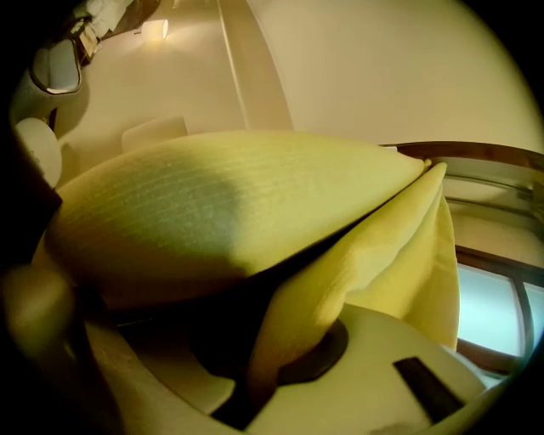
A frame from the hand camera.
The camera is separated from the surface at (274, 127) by 1.228 meters.
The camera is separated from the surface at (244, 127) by 1.074 meters.
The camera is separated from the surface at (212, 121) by 0.909 meters.
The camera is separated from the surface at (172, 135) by 0.503 meters.
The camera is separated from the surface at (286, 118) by 1.276 meters.
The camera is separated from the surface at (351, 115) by 0.722 meters.
